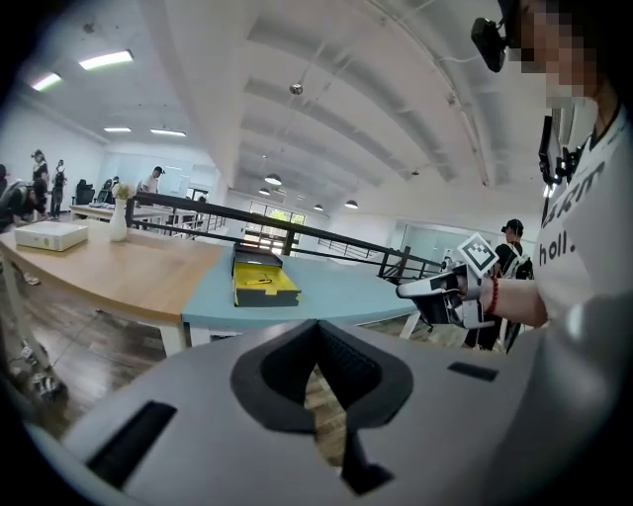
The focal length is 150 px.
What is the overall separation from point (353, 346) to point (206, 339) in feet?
1.731

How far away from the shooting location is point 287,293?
567 mm

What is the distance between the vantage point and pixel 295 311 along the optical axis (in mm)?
550

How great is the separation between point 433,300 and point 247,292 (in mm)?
531

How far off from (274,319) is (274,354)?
0.457 meters

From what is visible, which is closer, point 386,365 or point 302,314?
point 386,365

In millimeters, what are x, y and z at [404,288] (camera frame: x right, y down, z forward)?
(168, 72, 260)

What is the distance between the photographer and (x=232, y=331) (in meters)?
0.408

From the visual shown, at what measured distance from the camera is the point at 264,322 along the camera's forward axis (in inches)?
17.93

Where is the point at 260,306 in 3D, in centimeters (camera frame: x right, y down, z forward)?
(-20.9, 21.0, 51.8)

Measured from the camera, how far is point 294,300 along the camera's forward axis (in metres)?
0.584

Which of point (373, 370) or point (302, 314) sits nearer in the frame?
point (373, 370)

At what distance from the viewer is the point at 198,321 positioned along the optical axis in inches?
14.18

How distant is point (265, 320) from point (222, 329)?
0.474 ft

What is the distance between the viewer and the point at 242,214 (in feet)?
3.119

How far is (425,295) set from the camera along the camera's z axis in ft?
0.754

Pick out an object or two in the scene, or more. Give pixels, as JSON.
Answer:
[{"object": "box", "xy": [262, 286]}]
